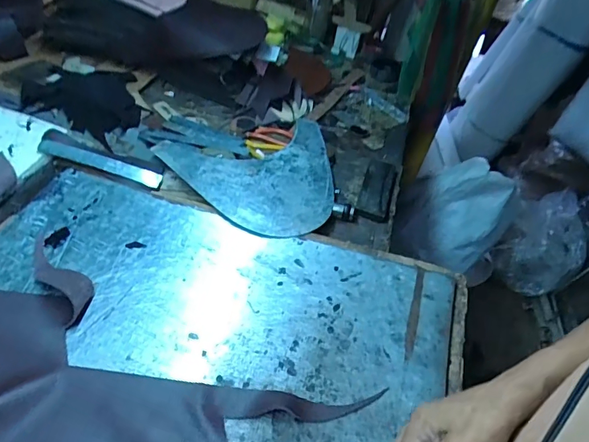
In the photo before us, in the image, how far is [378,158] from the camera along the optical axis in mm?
859

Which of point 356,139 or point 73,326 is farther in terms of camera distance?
point 356,139

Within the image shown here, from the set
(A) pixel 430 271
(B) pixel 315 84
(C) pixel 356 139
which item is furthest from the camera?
(B) pixel 315 84

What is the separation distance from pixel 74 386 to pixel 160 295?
14.1 centimetres

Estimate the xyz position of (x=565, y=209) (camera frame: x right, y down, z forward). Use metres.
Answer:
(1.015, -0.044, 1.643)

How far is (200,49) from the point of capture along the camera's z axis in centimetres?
87.2

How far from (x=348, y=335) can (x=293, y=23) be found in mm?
896

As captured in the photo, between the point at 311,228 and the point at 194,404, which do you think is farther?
the point at 311,228

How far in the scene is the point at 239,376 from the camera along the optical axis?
507mm

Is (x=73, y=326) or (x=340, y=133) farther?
(x=340, y=133)

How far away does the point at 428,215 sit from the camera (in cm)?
126.6

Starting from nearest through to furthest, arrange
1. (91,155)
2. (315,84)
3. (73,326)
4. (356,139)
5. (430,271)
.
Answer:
(73,326) → (430,271) → (91,155) → (356,139) → (315,84)

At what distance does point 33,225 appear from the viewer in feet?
2.055

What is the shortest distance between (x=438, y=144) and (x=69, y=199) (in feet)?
5.751

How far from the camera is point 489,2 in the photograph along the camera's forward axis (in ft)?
4.000

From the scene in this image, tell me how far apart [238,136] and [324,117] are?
0.228 metres

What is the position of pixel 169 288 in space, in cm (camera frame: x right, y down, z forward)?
(-16.5, 8.9, 58.1)

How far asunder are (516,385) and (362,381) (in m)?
0.177

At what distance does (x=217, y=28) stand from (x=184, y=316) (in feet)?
1.913

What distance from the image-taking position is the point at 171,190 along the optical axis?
0.735 m

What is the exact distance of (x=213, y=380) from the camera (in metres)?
0.500

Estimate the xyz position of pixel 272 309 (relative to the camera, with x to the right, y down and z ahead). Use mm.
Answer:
(-29, 115, 572)

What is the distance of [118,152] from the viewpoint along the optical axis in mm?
779
